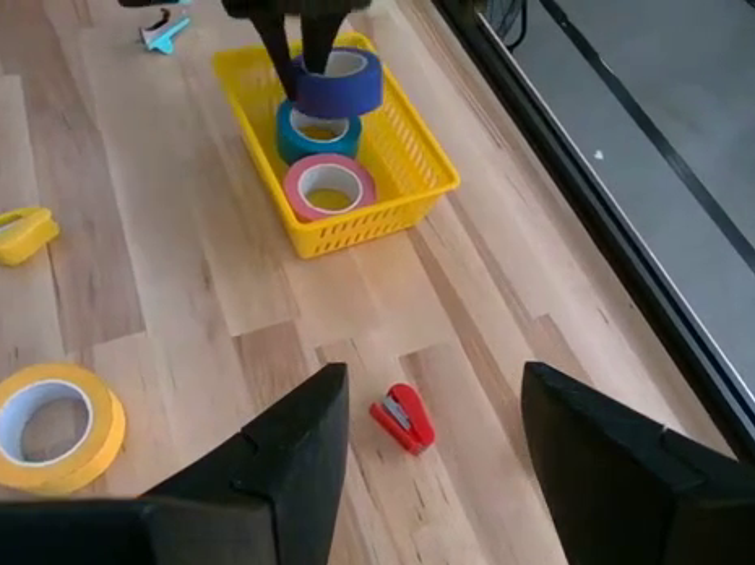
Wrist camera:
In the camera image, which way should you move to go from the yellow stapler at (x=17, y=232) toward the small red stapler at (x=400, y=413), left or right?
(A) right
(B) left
A
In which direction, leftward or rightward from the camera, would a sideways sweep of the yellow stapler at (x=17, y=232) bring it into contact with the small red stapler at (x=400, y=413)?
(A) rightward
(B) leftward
A
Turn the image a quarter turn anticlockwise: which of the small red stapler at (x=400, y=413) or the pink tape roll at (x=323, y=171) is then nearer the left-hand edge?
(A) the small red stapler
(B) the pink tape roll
B
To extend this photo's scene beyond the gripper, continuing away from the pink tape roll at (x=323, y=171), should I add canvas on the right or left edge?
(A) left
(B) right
B
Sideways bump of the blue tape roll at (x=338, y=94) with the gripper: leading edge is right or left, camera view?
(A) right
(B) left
B
